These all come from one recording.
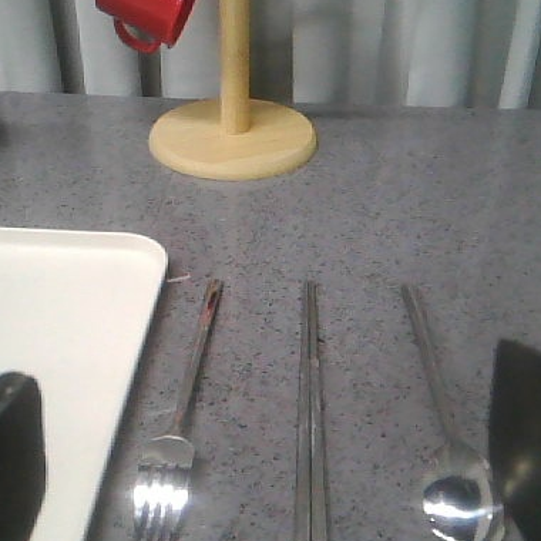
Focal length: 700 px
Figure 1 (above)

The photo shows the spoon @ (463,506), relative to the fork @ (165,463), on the right.
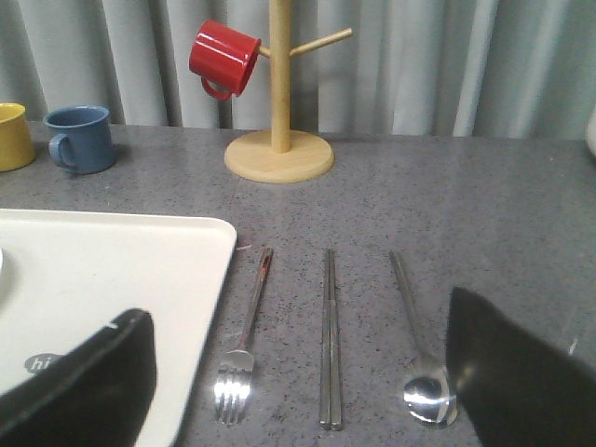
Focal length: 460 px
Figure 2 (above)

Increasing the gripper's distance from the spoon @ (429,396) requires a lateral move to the left.
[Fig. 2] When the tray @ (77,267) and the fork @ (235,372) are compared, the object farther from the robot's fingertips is the tray.
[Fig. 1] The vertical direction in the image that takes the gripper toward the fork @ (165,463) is down.
